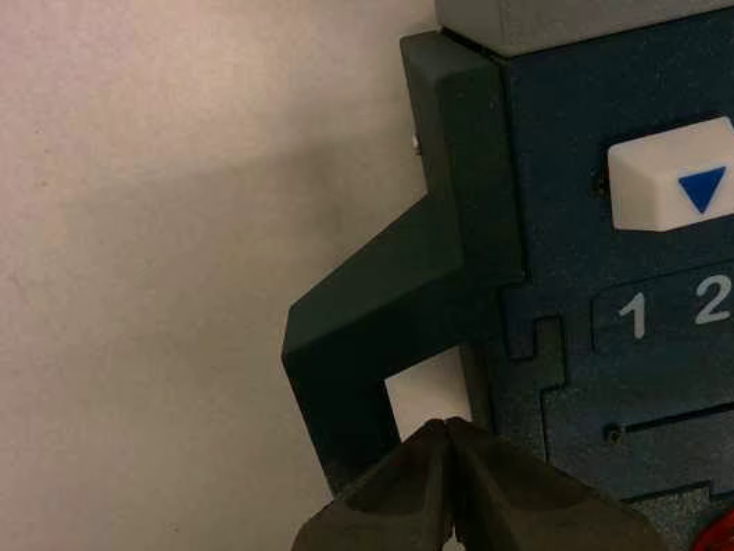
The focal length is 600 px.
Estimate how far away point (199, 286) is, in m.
0.201
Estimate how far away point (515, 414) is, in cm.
12.2
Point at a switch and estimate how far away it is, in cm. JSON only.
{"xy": [677, 170], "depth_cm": 8.4}
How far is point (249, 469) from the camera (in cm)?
24.1
